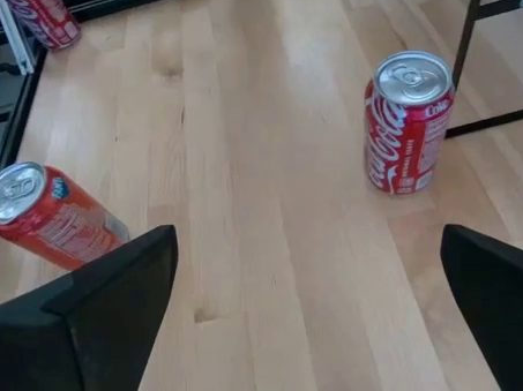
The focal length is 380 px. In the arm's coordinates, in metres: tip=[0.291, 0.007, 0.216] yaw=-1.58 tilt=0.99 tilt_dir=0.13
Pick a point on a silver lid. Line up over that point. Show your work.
Silver lid: at (14, 189)
Going straight down, the gripper lands at: (353, 373)
Offset right in the image: about -0.237 m
Offset up in the image: about 0.115 m
Image right, in the arm's axes = (cos(yaw), sin(yaw)) = (cos(-1.58), sin(-1.58)) = (-0.009, -1.000)
Image up, in the arm's axes = (-sin(yaw), cos(yaw)) = (1.000, -0.009)
Move = offset right * image right + offset up * image up = -0.237 * (-0.009, -1.000) + 0.115 * (1.000, -0.009) = (0.117, 0.236) m
Goal = tip + move = (0.291, 0.007) + (0.117, 0.236) = (0.408, 0.243) m
Length of the move = sqrt(0.117^2 + 0.236^2) = 0.263 m
Lined up already (within 0.02 m)? 0.263 >= 0.02, so no
